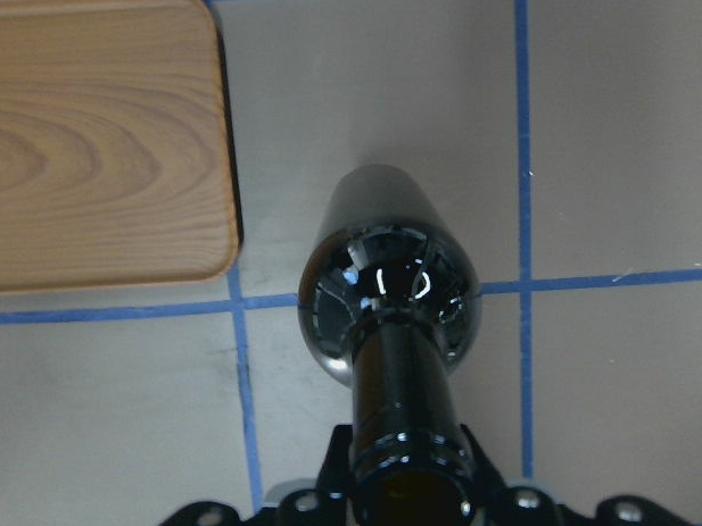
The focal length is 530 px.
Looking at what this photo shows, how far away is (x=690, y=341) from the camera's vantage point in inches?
17.58

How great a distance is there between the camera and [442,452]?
0.121m

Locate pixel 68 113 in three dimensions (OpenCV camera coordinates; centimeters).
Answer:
(-22.1, -11.8, 41.5)

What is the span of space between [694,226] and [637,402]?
0.159m

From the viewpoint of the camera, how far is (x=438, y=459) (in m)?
0.119

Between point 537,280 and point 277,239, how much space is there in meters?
0.220

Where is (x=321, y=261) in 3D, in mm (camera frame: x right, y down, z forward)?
(-11, 0, 203)

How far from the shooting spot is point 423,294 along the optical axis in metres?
0.190

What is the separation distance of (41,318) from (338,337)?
14.06 inches

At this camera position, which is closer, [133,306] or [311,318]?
[311,318]

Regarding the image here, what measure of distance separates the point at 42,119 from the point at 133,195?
9.0 cm

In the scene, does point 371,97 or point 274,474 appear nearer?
point 371,97

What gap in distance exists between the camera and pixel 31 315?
1.456 feet

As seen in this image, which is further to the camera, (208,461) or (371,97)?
(208,461)

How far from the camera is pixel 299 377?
0.452 m

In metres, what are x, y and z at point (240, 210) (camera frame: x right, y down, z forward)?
(-0.090, -0.043, 0.431)

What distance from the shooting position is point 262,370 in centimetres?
45.1

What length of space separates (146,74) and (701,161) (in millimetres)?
449

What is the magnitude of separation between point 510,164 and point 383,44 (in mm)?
137

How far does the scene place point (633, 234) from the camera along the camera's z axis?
1.416ft

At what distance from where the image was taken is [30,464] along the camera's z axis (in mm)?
466
